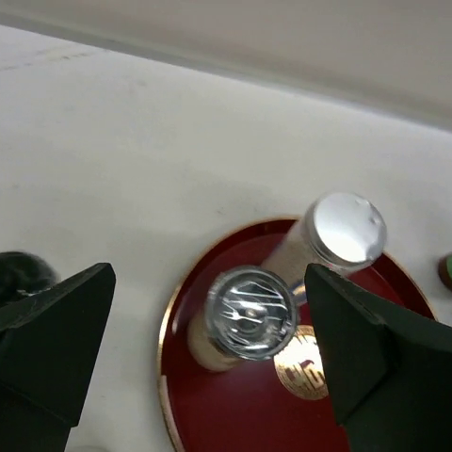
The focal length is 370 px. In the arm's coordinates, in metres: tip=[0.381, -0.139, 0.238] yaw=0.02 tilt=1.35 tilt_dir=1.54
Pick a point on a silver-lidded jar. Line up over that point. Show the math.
Silver-lidded jar: at (338, 234)
Going straight down, the gripper lands at: (161, 348)
Gap right in the picture ≈ 0.106 m
Gap up in the picture ≈ 0.061 m
Picture right, in the arm's axes = (cos(yaw), sin(yaw)) = (cos(0.02), sin(0.02)) = (1.000, 0.020)
Picture up, in the arm's axes = (-sin(yaw), cos(yaw)) = (-0.020, 1.000)
Move = gap right × picture right + gap up × picture up = 0.106 × (1.000, 0.020) + 0.061 × (-0.020, 1.000) = (0.105, 0.063) m
Goal = tip + move = (0.381, -0.139) + (0.105, 0.063) = (0.486, -0.076) m
Length of the move = √(0.105² + 0.063²) = 0.122 m
Lined up before the move (within 0.02 m)? 0.122 ≥ 0.02, so no
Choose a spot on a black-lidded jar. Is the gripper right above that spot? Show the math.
Black-lidded jar: at (2, 278)
Going straight down, the gripper lands at: (161, 348)
Gap right in the picture ≈ -0.105 m
Gap up in the picture ≈ 0.018 m
Picture right, in the arm's axes = (cos(yaw), sin(yaw)) = (cos(0.02), sin(0.02)) = (1.000, 0.020)
Picture up, in the arm's axes = (-sin(yaw), cos(yaw)) = (-0.020, 1.000)
Move = gap right × picture right + gap up × picture up = -0.105 × (1.000, 0.020) + 0.018 × (-0.020, 1.000) = (-0.105, 0.016) m
Goal = tip + move = (0.381, -0.139) + (-0.105, 0.016) = (0.276, -0.123) m
Length of the move = √((-0.105)² + 0.016²) = 0.106 m
Lined up (within 0.02 m)? 0.106 ≥ 0.02, so no
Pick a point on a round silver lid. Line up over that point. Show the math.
Round silver lid: at (250, 314)
Going straight down, the gripper lands at: (161, 348)
Gap right in the picture ≈ 0.047 m
Gap up in the picture ≈ 0.006 m
Picture right, in the arm's axes = (cos(yaw), sin(yaw)) = (cos(0.02), sin(0.02)) = (1.000, 0.020)
Picture up, in the arm's axes = (-sin(yaw), cos(yaw)) = (-0.020, 1.000)
Move = gap right × picture right + gap up × picture up = 0.047 × (1.000, 0.020) + 0.006 × (-0.020, 1.000) = (0.047, 0.007) m
Goal = tip + move = (0.381, -0.139) + (0.047, 0.007) = (0.428, -0.132) m
Length of the move = √(0.047² + 0.007²) = 0.048 m
Lined up before the move (within 0.02 m)? 0.048 ≥ 0.02, so no
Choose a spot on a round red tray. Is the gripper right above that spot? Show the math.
Round red tray: at (267, 405)
Going straight down, the gripper lands at: (161, 348)
Gap right in the picture ≈ 0.105 m
Gap up in the picture ≈ -0.045 m
Picture right, in the arm's axes = (cos(yaw), sin(yaw)) = (cos(0.02), sin(0.02)) = (1.000, 0.020)
Picture up, in the arm's axes = (-sin(yaw), cos(yaw)) = (-0.020, 1.000)
Move = gap right × picture right + gap up × picture up = 0.105 × (1.000, 0.020) + (-0.045) × (-0.020, 1.000) = (0.106, -0.043) m
Goal = tip + move = (0.381, -0.139) + (0.106, -0.043) = (0.487, -0.182) m
Length of the move = √(0.106² + (-0.043)²) = 0.114 m
Lined up (within 0.02 m)? 0.114 ≥ 0.02, so no
